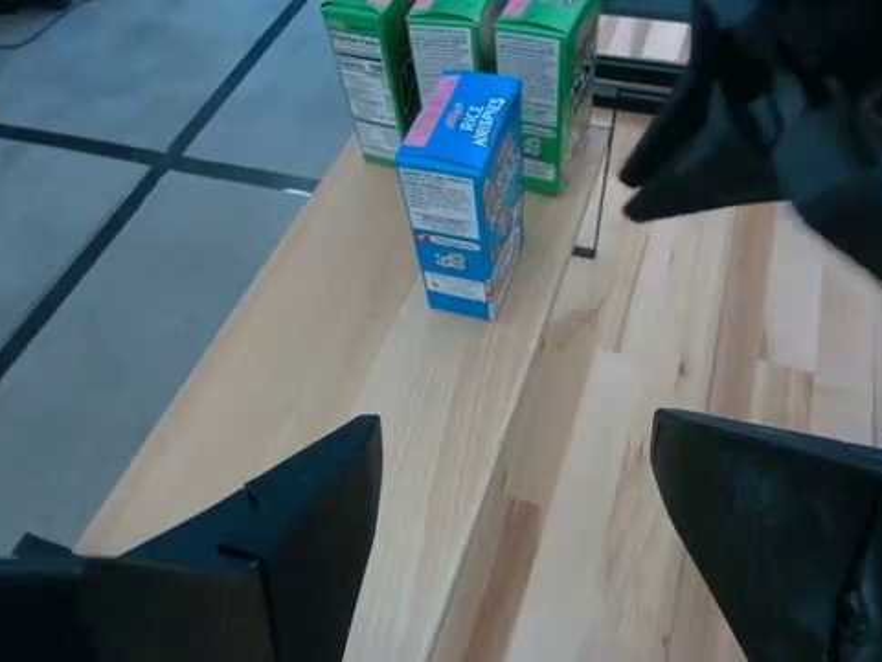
Q1. How big is the blue cereal box located at (460, 157) along its longest side? I need it in inches.
A1. 5.3 inches

Q2. Check which of the green cereal box located at (546, 28) and the blue cereal box located at (460, 157) is farther from the camera.
A2. the green cereal box

